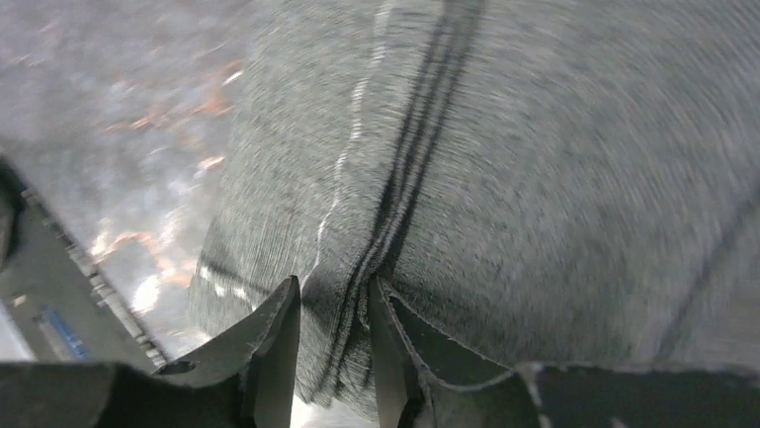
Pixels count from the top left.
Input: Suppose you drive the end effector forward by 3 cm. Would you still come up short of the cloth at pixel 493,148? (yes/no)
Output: no
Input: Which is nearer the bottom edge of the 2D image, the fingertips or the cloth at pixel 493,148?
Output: the fingertips
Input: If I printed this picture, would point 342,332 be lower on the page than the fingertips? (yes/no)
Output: yes
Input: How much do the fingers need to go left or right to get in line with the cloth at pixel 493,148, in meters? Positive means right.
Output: 0.046
